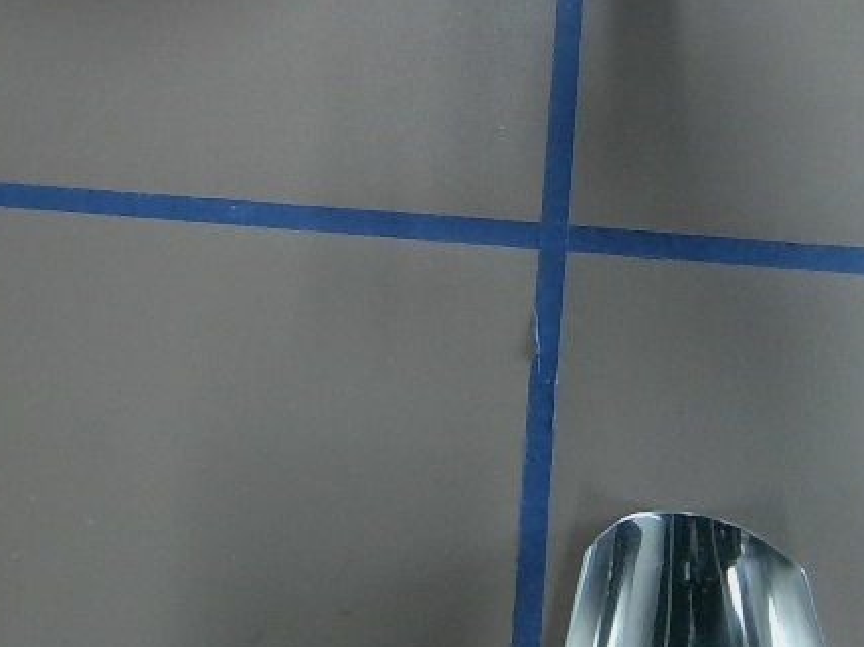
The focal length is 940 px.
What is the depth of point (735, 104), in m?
0.360
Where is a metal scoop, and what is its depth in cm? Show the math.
Position in the image: (686, 605)
Edge pixels: (575, 602), (812, 602)
Size in pixels = 812 − 575 = 237 px
True size ≈ 7.8 cm
Distance = focal length × true size ÷ size in pixels = 940 × 7.8 ÷ 237 = 30.9 cm
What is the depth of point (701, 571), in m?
0.309
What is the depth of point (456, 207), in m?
0.357
